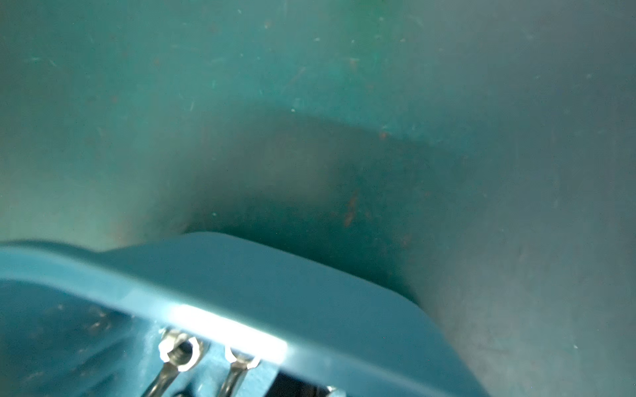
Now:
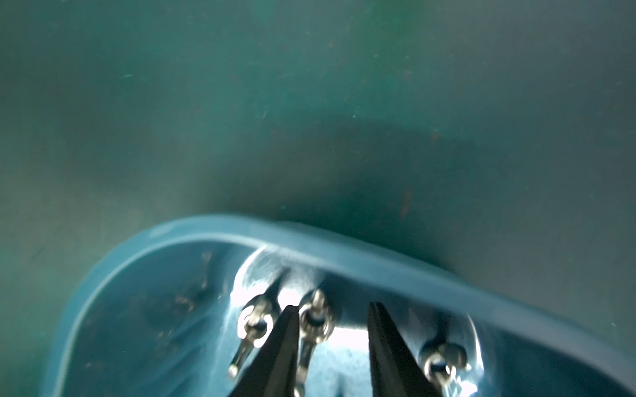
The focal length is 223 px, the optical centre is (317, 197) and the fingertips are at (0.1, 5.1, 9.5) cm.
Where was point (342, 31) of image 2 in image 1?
[280, 10]
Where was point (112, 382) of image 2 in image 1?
out of view
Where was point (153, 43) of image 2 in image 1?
[64, 21]
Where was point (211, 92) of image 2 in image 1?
[130, 79]
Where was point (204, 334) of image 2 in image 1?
[122, 358]
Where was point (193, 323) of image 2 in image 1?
[111, 344]
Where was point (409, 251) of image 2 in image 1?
[352, 266]
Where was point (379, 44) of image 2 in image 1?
[321, 26]
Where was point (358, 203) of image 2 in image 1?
[297, 211]
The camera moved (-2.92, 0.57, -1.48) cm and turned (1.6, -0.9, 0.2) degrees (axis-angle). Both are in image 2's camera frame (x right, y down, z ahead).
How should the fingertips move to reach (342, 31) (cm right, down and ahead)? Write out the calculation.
In image 1: (280, 10)
Lens distortion: small
With the camera's turn undone = (280, 10) rotated by (-1.6, 0.9, -0.2) degrees = (284, 21)
Parallax in x = 284 - 342 = -58 px
Pixels from centre = 284 - 317 = -33 px
Depth = (focal length * move right - pixels from centre * move ahead) / parallax = (223 * (-2.92) - (-33) * (-1.48)) / (-58) = (-651.16 - 48.84) / (-58) = -700 / (-58) = 12.1 cm
Right of the camera ≈ 1.3 cm
Down from the camera ≈ -8.4 cm
From the fingertips = (right, down, depth) - fingertips = (1.3, -8.4, 12.1) - (0.1, 5.1, 9.5) = (1.2, -13.5, 2.6) cm
Between the fingers? no
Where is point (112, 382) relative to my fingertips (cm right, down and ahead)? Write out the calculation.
In image 1: out of view, so can't triangulate
Depth ≈ 7.6 cm
Right of the camera ≈ -7.1 cm
Down from the camera ≈ 6.0 cm
From the fingertips = (right, down, depth) - fingertips = (-7.1, 6.0, 7.6) - (0.1, 5.1, 9.5) = (-7.2, 0.9, -1.9) cm
Between the fingers? no
